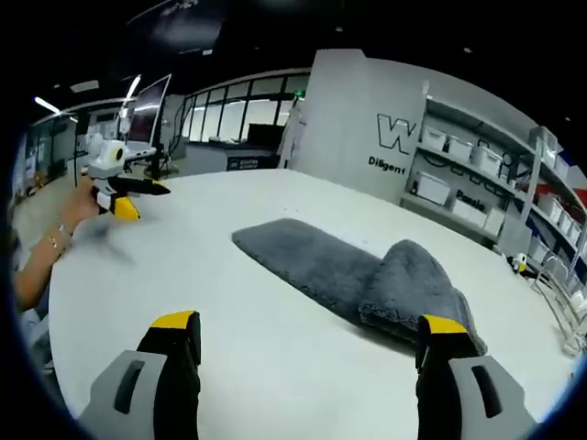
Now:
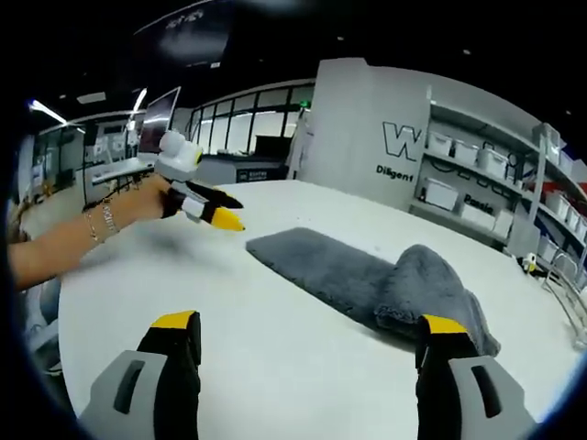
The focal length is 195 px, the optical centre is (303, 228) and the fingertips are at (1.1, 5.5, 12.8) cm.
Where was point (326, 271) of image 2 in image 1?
[312, 264]
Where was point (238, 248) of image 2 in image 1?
[224, 239]
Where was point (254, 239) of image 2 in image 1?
[240, 230]
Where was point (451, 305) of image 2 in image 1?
[439, 304]
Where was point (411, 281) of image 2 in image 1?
[398, 278]
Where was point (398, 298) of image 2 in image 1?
[383, 295]
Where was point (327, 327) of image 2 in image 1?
[311, 323]
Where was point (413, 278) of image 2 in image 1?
[400, 275]
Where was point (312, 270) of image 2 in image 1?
[298, 264]
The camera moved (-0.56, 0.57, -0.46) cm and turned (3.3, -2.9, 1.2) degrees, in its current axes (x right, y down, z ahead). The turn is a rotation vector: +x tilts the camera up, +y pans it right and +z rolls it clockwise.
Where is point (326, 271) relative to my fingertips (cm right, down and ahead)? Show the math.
Same point in image 1: (312, 264)
Lens distortion: small
With the camera's turn undone = (312, 264) rotated by (-3.3, 2.9, -1.2) degrees = (323, 276)
Shift in y = 276 - 271 = 5 px, too small to triangulate
Depth: about 30.5 cm
Right of the camera: about 3.6 cm
Down from the camera: about 6.9 cm
Offset = (right, down, depth) - fingertips = (3.6, 6.9, 30.5) - (1.1, 5.5, 12.8) = (2.5, 1.4, 17.7) cm
Would the fingertips close on that exact spot? no
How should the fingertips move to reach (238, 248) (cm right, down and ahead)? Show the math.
Same point in image 1: (224, 239)
Lens distortion: small
With the camera's turn undone = (224, 239) rotated by (-3.3, 2.9, -1.2) degrees = (235, 252)
Shift in y = 252 - 248 = 4 px, too small to triangulate
Depth: about 34.7 cm
Right of the camera: about -12.1 cm
Down from the camera: about 3.8 cm
Offset = (right, down, depth) - fingertips = (-12.1, 3.8, 34.7) - (1.1, 5.5, 12.8) = (-13.2, -1.7, 21.9) cm
Would the fingertips close on that exact spot? no
